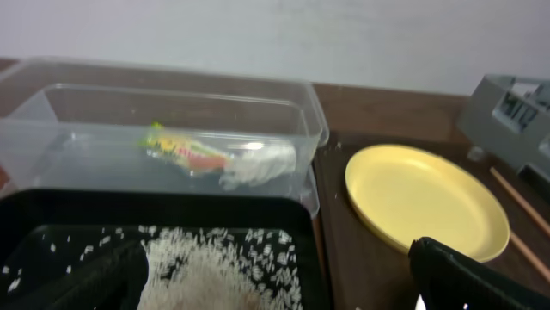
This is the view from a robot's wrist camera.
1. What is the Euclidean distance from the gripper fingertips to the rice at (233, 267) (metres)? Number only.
0.173
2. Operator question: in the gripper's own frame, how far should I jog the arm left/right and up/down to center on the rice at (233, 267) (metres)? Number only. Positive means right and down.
-0.039, 0.128
